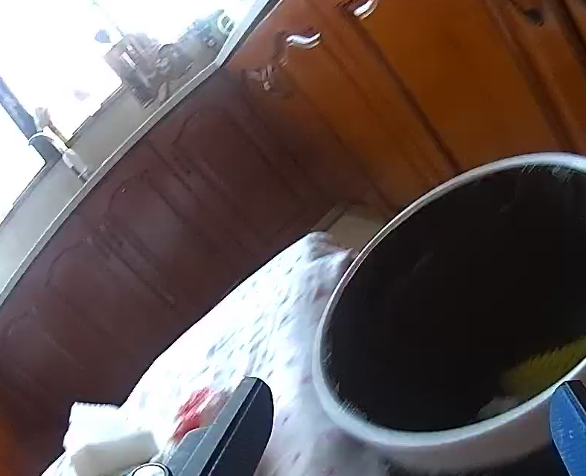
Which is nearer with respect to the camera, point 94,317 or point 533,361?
point 533,361

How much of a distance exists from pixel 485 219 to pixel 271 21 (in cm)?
78.8

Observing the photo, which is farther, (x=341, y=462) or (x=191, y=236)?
(x=191, y=236)

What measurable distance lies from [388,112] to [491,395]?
61.7cm

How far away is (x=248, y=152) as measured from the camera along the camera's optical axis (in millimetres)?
1634

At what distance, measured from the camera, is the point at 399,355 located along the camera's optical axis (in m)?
0.300

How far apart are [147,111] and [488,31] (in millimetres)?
1719

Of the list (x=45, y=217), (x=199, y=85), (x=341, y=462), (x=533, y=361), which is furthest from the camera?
(x=45, y=217)

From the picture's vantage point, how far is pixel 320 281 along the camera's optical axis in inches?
16.50

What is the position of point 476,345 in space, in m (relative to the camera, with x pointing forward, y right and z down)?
(0.325, 0.138, 0.083)

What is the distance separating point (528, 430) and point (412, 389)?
0.483ft

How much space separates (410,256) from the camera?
31.7 cm

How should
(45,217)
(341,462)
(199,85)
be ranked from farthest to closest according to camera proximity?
(45,217), (199,85), (341,462)

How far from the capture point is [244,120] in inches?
63.17

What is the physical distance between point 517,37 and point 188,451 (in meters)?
0.493

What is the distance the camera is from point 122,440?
0.356m

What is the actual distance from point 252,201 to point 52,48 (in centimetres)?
140.5

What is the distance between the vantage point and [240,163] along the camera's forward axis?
1.633 metres

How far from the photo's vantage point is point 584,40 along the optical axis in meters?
0.348

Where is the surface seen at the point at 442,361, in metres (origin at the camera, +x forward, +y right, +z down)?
(0.317, 0.108, 0.092)

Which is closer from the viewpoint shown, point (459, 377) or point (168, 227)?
point (459, 377)

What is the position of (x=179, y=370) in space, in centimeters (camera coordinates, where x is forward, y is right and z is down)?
(47.8, -12.9, 14.1)

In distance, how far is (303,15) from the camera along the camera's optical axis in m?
0.779
